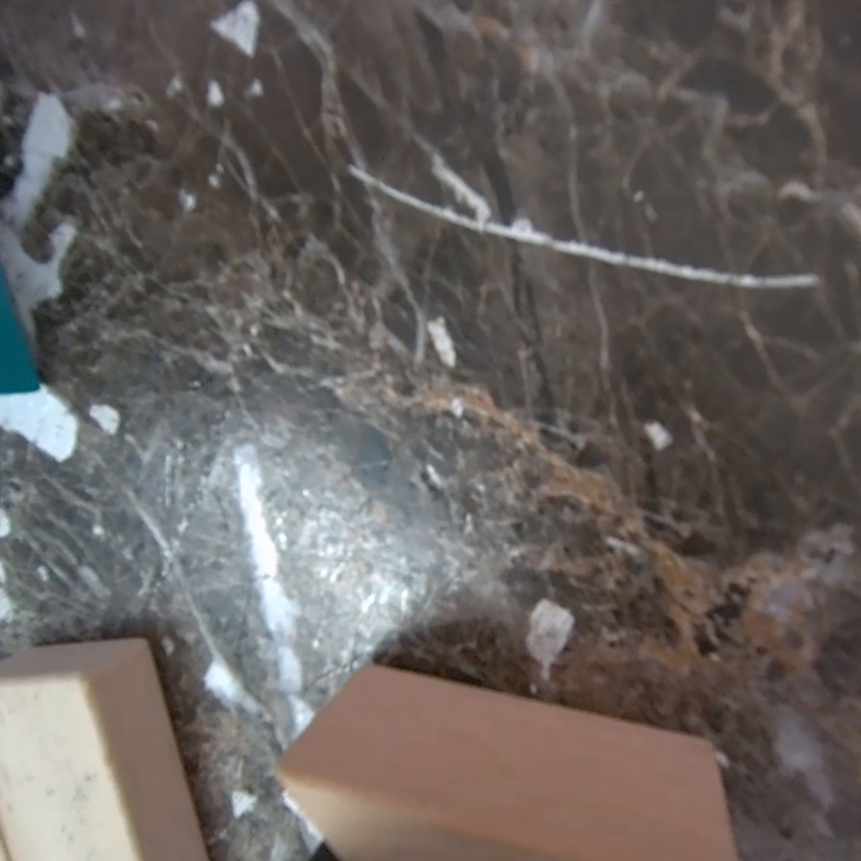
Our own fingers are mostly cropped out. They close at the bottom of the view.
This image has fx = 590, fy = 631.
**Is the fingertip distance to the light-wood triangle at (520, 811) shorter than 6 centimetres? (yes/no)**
Yes

